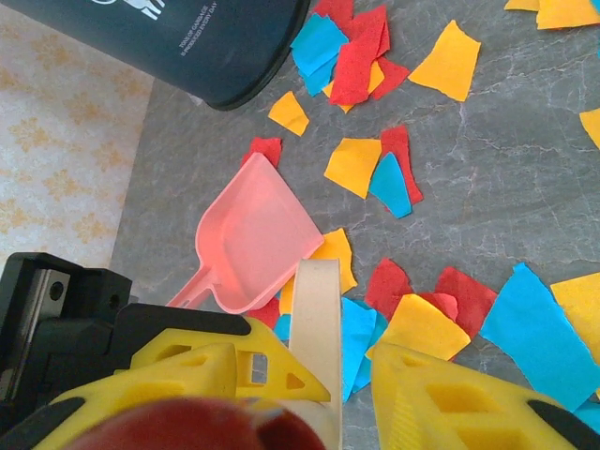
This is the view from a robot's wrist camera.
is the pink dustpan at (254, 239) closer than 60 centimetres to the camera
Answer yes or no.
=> Yes
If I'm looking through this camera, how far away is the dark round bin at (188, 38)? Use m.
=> 0.362 metres
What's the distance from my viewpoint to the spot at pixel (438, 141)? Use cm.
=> 27.0 centimetres
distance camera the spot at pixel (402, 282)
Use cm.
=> 27.0 centimetres
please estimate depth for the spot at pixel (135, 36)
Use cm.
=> 35.0 centimetres
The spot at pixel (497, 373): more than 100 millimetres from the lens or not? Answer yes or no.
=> Yes
